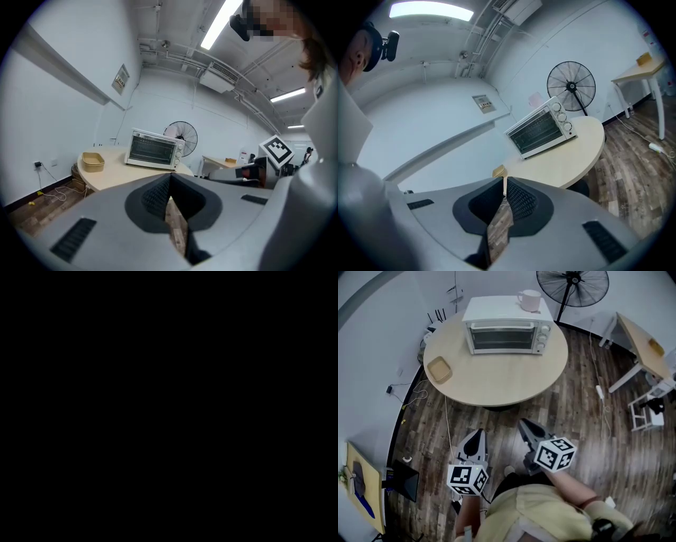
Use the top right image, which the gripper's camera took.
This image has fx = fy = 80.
Is the toaster oven at x=541, y=128 farther from the camera than pixel x=438, y=142, or is it the other way around? Reply in plain English. Of the toaster oven at x=541, y=128 and pixel x=438, y=142, the one with the larger depth is pixel x=438, y=142.
How much farther off is the standing fan at x=570, y=87 than pixel x=517, y=168? Reply in plain English. Relative to the camera, the standing fan at x=570, y=87 is deeper than pixel x=517, y=168 by 13.8 inches.
Pixel x=567, y=128 — depth? Reply in plain English. Measured from the camera, pixel x=567, y=128 is 14.6 inches away.
How long would a straight line from the standing fan at x=570, y=87 to pixel x=498, y=97 be? Reply in plain English. In the real scene, the standing fan at x=570, y=87 and pixel x=498, y=97 are separated by 70.8 inches, point to point.
Estimate the true distance between pixel x=544, y=113 and the toaster oven at x=541, y=128. Reply in plain English. Going straight from pixel x=544, y=113 to the toaster oven at x=541, y=128 covers 3.8 inches.
How far do you reckon pixel x=438, y=142 is from pixel x=451, y=111? Reply in plain English. Straight-line distance, pixel x=438, y=142 to pixel x=451, y=111: 24.7 inches.
Distance from pixel x=544, y=84 to pixel x=567, y=128? Reply in plain English. Pixel x=544, y=84 lies at a distance from pixel x=567, y=128 of about 62.3 inches.
